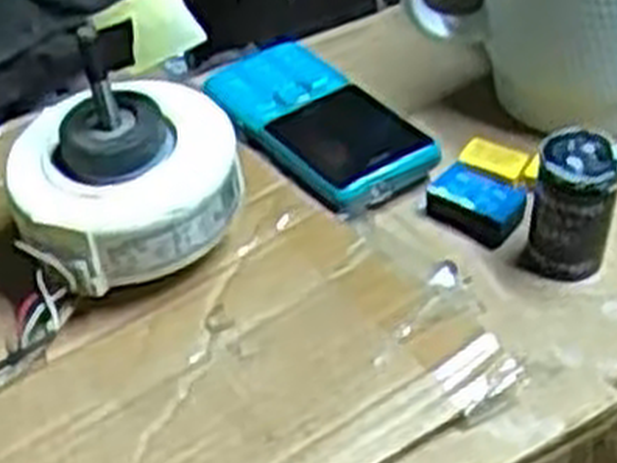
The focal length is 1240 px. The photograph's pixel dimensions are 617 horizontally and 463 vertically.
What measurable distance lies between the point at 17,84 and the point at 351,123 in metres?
0.213

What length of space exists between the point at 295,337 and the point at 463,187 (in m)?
0.102

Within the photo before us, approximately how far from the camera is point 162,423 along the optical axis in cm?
43.3

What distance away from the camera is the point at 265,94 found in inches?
22.05

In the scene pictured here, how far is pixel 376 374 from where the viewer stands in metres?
0.430

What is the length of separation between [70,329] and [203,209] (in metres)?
0.070

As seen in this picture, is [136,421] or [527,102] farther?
[527,102]

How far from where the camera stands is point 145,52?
1.491 ft

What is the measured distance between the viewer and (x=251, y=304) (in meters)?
0.473

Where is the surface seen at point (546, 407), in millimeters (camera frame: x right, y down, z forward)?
(81, 60, 430)

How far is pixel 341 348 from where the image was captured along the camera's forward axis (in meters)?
0.443

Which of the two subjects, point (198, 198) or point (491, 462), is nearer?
point (491, 462)

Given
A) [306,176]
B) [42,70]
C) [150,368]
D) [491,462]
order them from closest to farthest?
[491,462], [150,368], [306,176], [42,70]

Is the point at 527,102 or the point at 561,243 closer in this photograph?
the point at 561,243

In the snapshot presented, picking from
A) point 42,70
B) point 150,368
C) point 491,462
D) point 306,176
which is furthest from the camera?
point 42,70

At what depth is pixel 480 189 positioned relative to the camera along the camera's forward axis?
1.656ft

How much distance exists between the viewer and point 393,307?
45.4cm

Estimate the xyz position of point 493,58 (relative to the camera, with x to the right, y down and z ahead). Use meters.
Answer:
(0.082, -0.077, 0.556)

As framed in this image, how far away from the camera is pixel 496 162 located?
1.709ft

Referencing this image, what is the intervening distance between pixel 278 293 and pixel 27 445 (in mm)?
109

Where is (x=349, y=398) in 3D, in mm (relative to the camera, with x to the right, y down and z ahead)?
(14, 57, 424)

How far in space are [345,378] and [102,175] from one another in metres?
0.118

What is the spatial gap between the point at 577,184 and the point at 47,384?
20.7 centimetres
